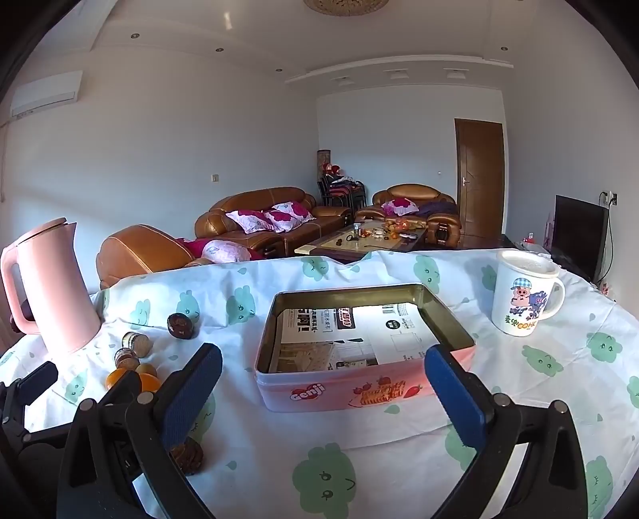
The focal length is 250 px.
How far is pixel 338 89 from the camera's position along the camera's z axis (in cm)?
364.4

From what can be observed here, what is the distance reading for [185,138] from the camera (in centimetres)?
207.6

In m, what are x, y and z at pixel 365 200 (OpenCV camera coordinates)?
(0.798, -1.375, 4.343)

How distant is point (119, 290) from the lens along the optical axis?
33.2 cm

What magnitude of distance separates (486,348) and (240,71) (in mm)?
3865

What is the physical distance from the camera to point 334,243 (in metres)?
1.886

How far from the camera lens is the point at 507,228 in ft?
10.945

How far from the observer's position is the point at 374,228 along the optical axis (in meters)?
2.234

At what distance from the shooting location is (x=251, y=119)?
2845 mm

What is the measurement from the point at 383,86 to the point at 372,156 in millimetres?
1457

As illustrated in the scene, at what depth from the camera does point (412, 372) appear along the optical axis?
18.2cm

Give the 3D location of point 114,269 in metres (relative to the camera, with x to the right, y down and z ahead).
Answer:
(-1.295, -0.036, 1.122)

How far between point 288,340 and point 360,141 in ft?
15.051

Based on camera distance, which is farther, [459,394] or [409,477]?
[409,477]

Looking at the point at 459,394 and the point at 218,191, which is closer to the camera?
the point at 459,394

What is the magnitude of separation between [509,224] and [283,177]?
12.796ft

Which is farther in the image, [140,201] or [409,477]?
[140,201]

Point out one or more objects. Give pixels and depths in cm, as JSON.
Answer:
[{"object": "open pink Genji tin", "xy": [360, 389], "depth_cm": 18.5}, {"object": "white cartoon mug", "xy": [523, 294], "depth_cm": 22.4}]
